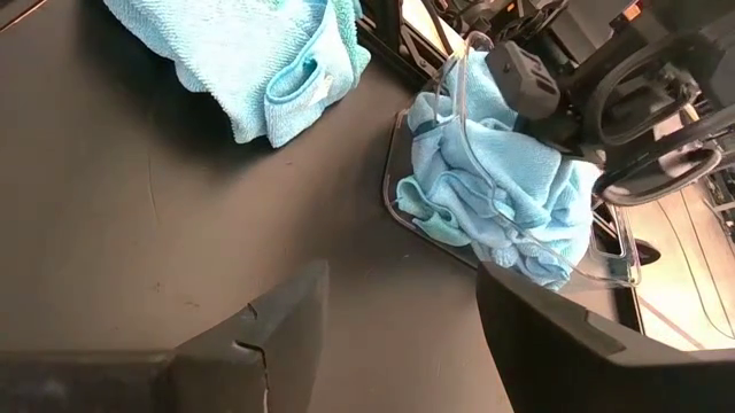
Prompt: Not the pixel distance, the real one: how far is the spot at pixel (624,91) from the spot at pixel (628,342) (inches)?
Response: 9.9 in

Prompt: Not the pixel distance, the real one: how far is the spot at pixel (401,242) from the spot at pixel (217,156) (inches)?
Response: 6.6 in

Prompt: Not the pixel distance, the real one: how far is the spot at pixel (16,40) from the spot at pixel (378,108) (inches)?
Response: 10.6 in

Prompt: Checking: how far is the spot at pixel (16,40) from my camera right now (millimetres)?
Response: 206 mm

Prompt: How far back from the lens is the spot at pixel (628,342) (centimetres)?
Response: 6.1 cm

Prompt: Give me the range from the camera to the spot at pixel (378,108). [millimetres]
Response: 381 mm

